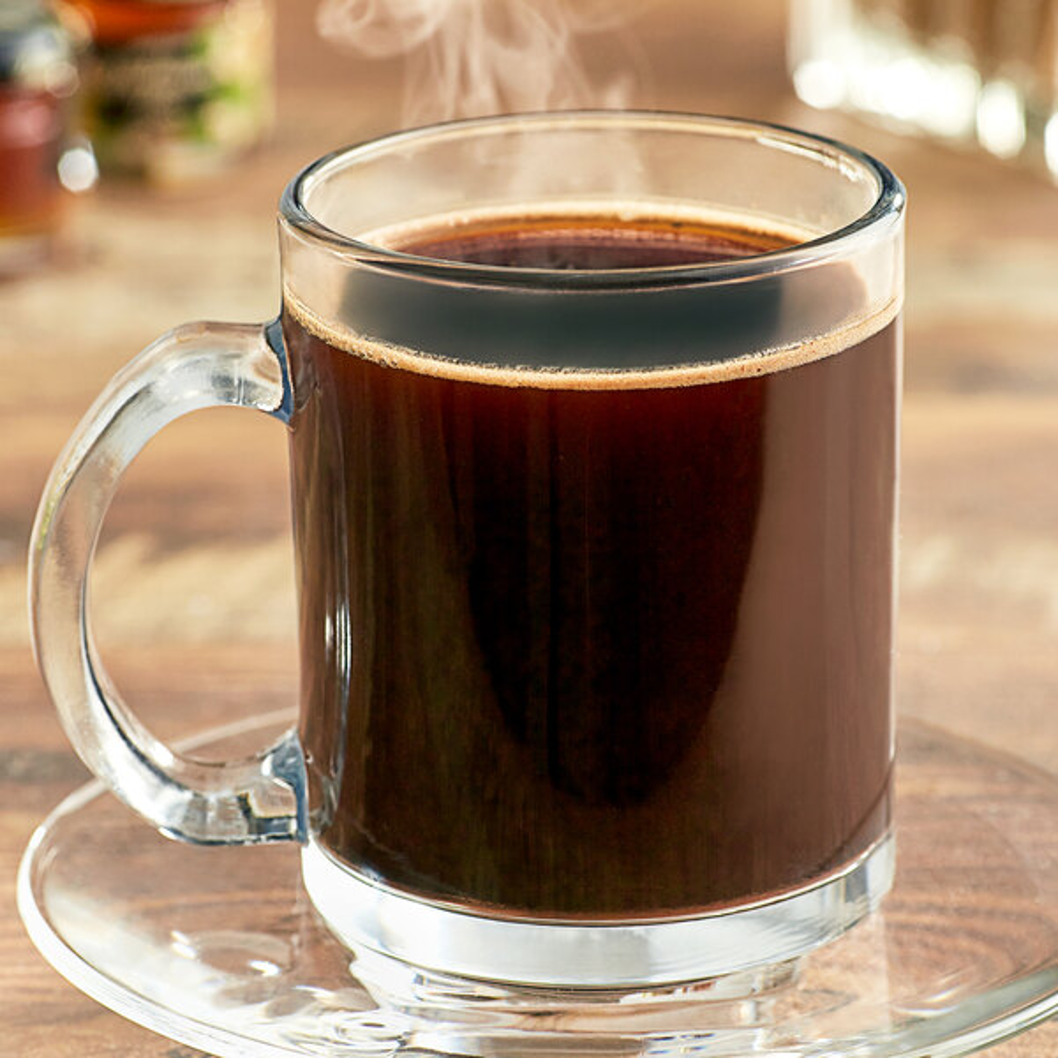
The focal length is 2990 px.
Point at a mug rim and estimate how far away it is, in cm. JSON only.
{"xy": [602, 279], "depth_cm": 35.7}
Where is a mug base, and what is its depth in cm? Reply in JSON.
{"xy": [588, 940], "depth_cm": 38.4}
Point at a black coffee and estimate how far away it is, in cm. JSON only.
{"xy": [593, 605], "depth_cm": 37.1}
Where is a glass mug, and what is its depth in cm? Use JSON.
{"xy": [554, 549], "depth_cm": 36.9}
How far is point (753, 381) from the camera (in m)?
0.368
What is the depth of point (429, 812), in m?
0.389
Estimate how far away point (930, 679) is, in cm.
50.7
